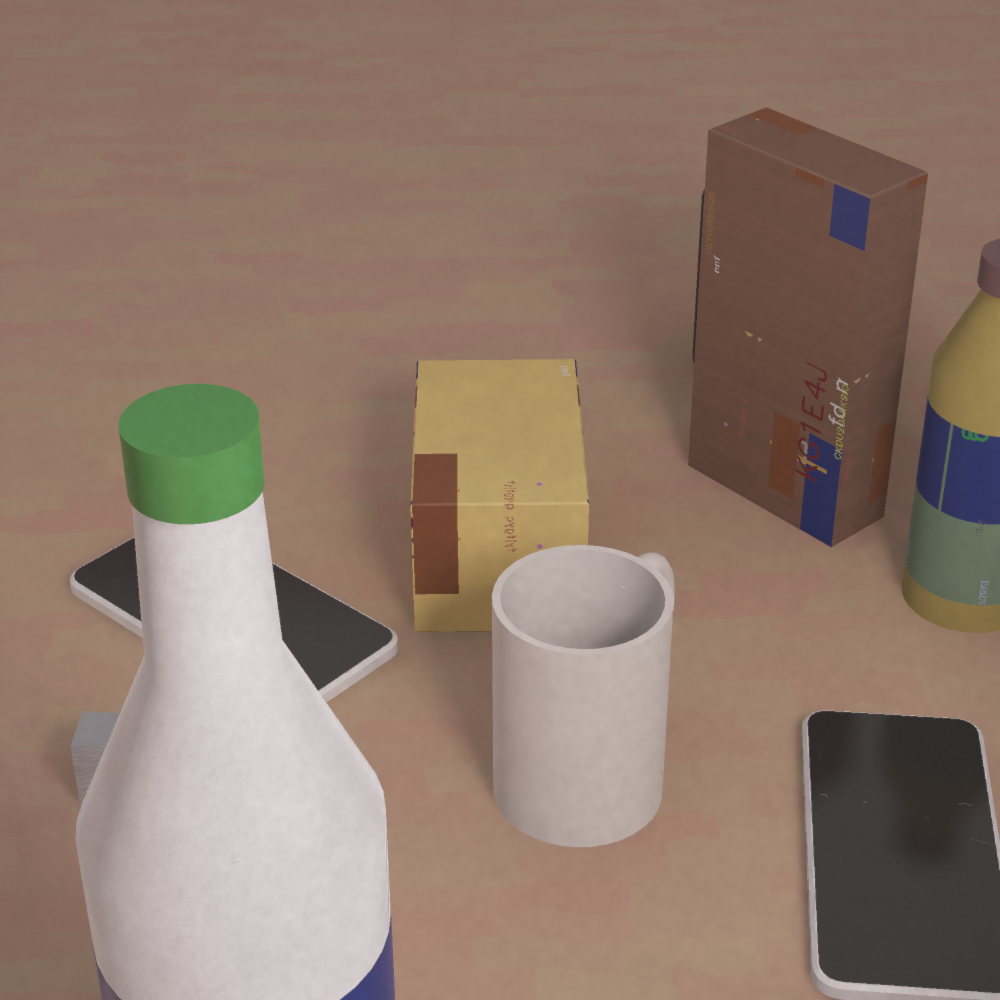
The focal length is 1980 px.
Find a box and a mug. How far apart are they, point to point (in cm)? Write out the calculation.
Box: pixel (802, 320), depth: about 85.9 cm
Mug: pixel (581, 701), depth: about 70.2 cm
Gap across the image: about 18.1 cm
Depth gap = 85.9 - 70.2 = 15.7 cm
Straight-line distance = sqrt(gap across the image^2 + depth gap^2) = sqrt(18.1^2 + 15.7^2) = 24.0 cm
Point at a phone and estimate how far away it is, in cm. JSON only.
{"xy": [900, 858], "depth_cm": 72.5}
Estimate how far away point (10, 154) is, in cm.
126.0
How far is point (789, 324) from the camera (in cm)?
86.6
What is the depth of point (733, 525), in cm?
91.6
